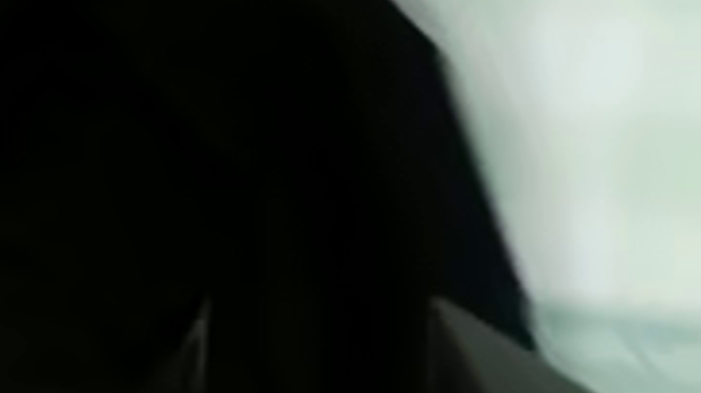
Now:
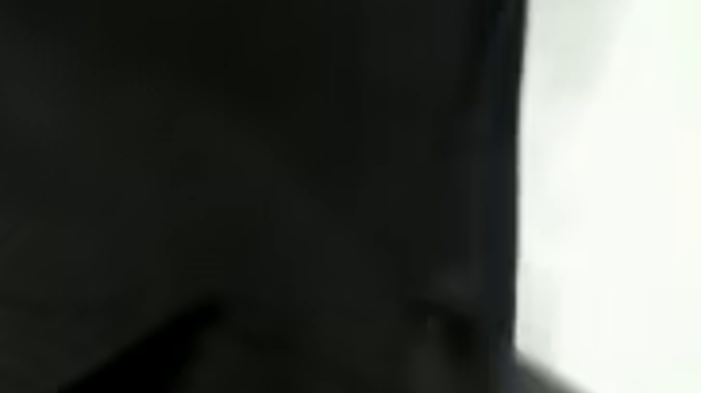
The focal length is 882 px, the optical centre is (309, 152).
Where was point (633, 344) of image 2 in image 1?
[639, 143]
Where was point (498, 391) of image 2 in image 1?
on the gripper
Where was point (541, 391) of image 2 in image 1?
on the gripper
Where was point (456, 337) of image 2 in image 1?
on the gripper
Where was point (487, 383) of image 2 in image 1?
on the gripper
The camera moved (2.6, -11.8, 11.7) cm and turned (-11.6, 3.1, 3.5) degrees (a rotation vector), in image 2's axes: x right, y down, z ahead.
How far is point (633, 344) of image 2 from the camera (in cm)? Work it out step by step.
Match in image 1: (639, 143)
Lens distortion: small
Corrected for the turn = (639, 143) rotated by (11.6, -3.1, -3.5) degrees = (586, -56)
Shift in y = -56 - 344 = -400 px
Pixels from centre = -56 - 152 = -208 px
Depth = (focal length · move down - pixels from centre · move ahead) / shift = (882 · (-11.8) - (-208) · 11.7) / (-400) = (-10407.6 - (-2433.6)) / (-400) = -7974 / (-400) = 19.9 cm
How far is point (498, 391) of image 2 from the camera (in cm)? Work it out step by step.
Match in image 1: it moves with the camera, so can't triangulate
Depth ≈ 14.3 cm
